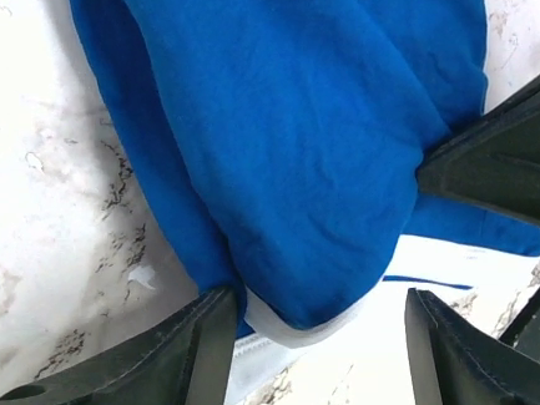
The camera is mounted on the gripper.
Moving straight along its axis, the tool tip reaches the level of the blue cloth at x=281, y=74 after 5.2 cm.
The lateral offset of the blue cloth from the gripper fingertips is 1.2 cm to the left.
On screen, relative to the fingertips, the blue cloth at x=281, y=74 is higher.
